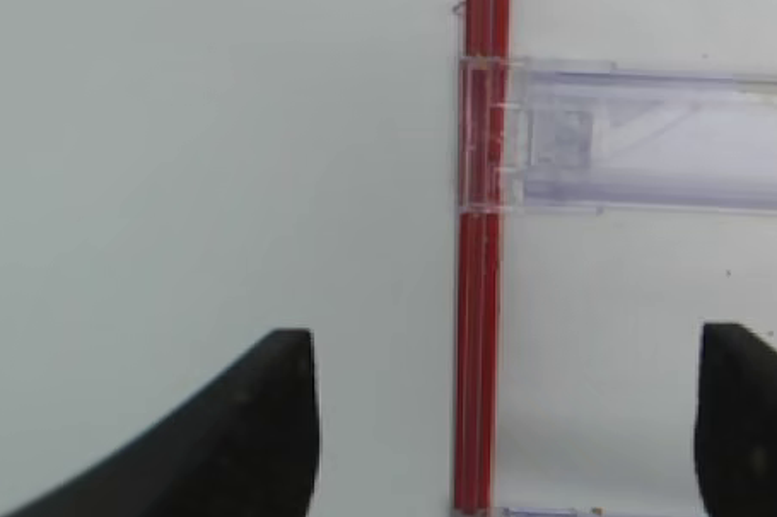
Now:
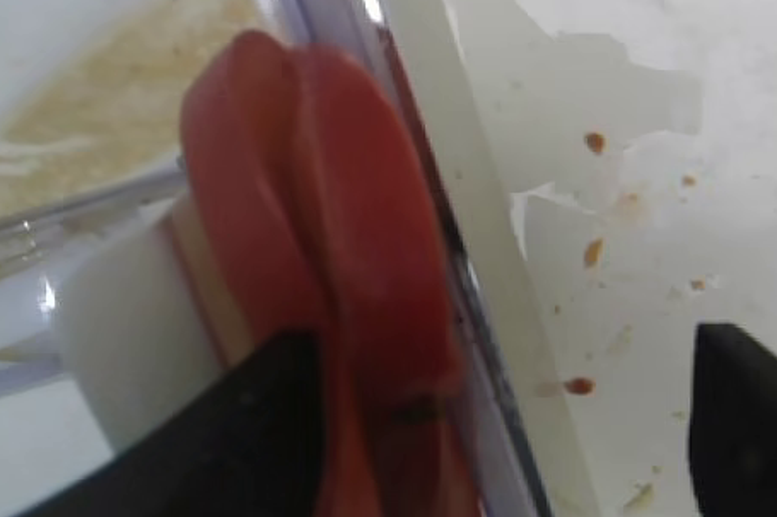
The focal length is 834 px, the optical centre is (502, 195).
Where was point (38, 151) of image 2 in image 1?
out of view
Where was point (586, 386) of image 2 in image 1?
out of view
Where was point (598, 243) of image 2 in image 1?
out of view
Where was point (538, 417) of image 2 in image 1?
out of view
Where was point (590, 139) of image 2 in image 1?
out of view
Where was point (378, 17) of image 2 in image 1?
out of view
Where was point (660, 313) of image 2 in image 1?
out of view
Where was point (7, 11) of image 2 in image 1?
out of view
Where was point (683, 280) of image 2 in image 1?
out of view
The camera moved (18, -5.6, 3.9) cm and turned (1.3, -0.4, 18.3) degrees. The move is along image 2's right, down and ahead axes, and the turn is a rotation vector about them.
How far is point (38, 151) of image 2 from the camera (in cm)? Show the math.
Match in image 1: out of view, so can't triangulate
Depth ≈ 15.9 cm
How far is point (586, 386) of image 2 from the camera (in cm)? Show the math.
Match in image 1: out of view, so can't triangulate
Depth ≈ 18.1 cm
